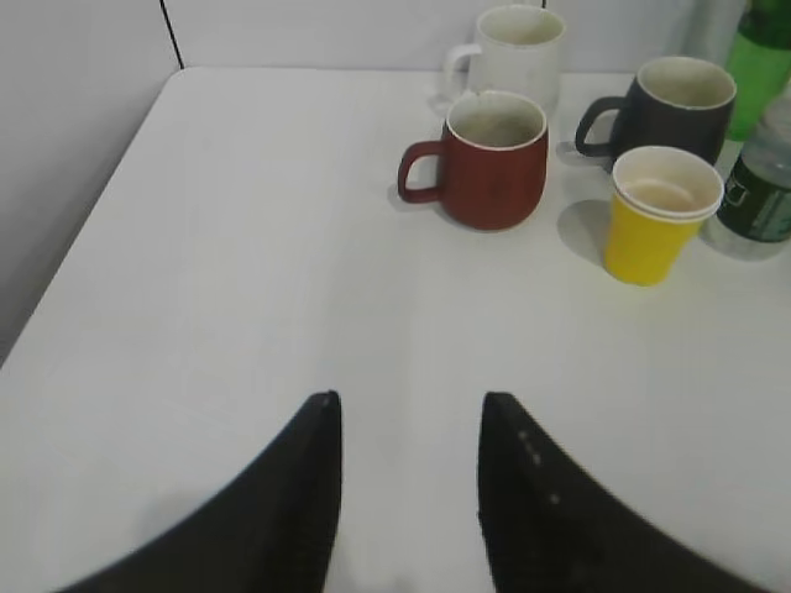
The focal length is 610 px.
length the yellow paper cup seen at (669, 190) please
Use metres. Answer in JSON.
Answer: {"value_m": 0.097}
Estimate the true distance between the yellow paper cup seen at (669, 190) and the red cup seen at (490, 151). Use metres. Answer in JSON.
Answer: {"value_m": 0.134}
